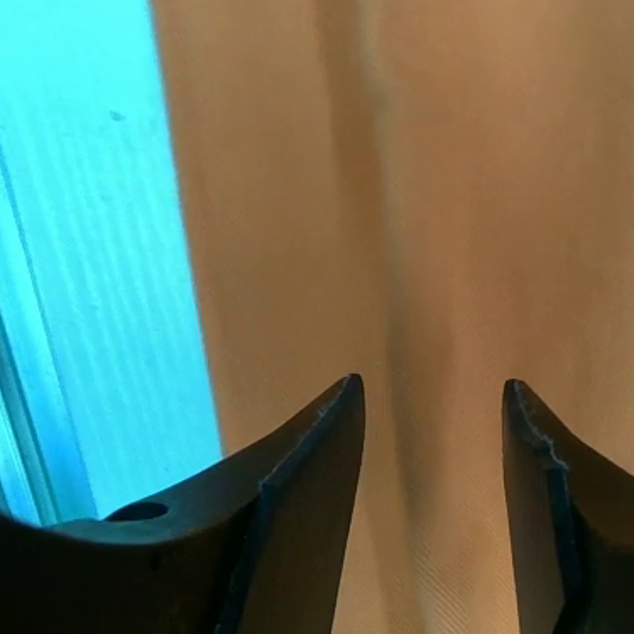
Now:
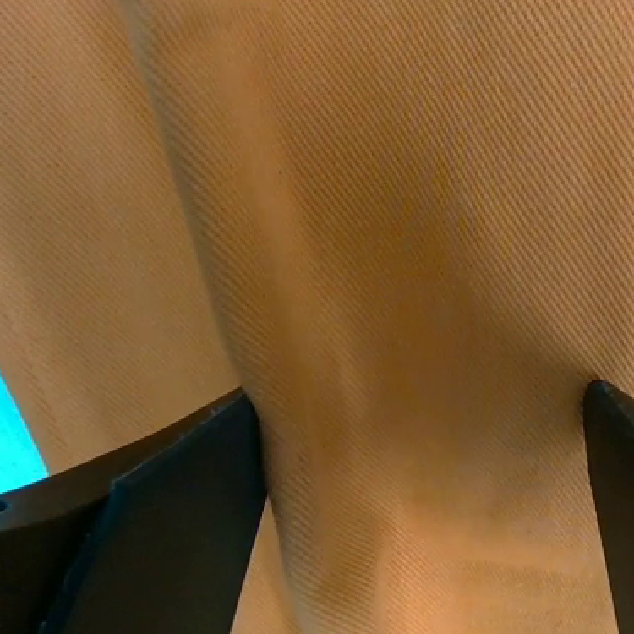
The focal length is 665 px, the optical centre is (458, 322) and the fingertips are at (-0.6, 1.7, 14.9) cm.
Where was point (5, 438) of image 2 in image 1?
[198, 426]
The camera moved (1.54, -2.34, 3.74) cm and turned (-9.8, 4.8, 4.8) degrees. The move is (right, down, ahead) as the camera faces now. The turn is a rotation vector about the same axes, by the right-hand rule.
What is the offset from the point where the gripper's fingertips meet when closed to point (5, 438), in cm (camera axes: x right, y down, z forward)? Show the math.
In image 1: (198, 426)
Lens distortion: small
Without the rotation = (198, 426) rotated by (9.8, -4.8, -4.8) degrees = (141, 337)
Parallax in x = 141 − 5 = 136 px
Pixels from centre = 141 − 458 = -317 px
Depth = (focal length × move right − pixels from centre × move ahead) / parallax = (665 × 1.54 − (-317) × 3.74) / 136 = (1024.1 − (-1185.58)) / 136 = 2209.68 / 136 = 16.2 cm
Right of the camera ≈ -11.2 cm
Down from the camera ≈ 2.9 cm
From the fingertips = (right, down, depth) − fingertips = (-11.2, 2.9, 16.2) − (-0.6, 1.7, 14.9) = (-10.6, 1.2, 1.3) cm
Is that point where the fingertips would close? no
